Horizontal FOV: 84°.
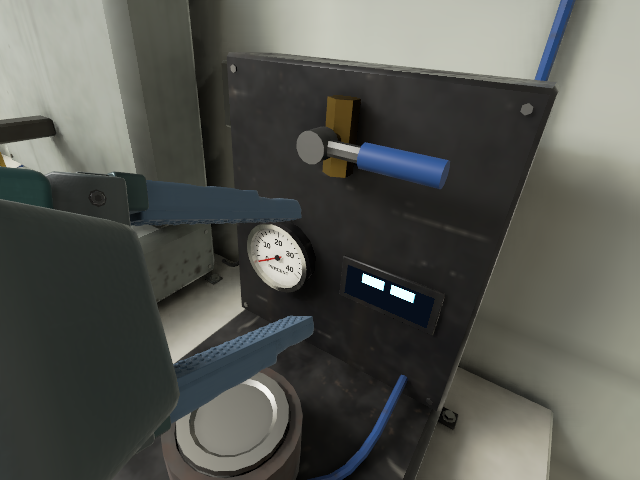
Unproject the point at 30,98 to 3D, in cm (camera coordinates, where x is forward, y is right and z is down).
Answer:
(63.1, -51.2, -25.0)

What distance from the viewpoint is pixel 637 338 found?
422 mm

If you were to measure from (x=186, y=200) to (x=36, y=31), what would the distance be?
2.043ft

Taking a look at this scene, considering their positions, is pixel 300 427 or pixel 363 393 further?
pixel 363 393

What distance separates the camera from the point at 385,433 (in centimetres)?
40.0

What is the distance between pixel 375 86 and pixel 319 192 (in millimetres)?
124

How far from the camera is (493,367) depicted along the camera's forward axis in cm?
54.3

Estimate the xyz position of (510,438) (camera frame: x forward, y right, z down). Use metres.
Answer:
(0.468, 0.250, 0.260)

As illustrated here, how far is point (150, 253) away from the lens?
582 mm

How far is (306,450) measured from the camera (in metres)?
0.38

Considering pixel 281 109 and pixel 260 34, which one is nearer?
pixel 281 109

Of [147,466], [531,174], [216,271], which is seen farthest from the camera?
[216,271]

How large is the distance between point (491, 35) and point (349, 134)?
0.21 metres

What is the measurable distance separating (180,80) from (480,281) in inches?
19.38

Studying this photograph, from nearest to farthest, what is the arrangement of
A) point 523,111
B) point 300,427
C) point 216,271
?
1. point 523,111
2. point 300,427
3. point 216,271

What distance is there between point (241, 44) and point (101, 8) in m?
0.19

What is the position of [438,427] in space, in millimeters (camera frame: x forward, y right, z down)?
(475, 158, 250)

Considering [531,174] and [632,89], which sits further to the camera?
[531,174]

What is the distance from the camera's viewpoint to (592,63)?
34.9 centimetres

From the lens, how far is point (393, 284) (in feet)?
1.25

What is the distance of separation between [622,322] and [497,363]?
0.17 meters

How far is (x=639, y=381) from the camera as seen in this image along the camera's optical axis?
43.9 cm

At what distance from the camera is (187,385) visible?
0.13m
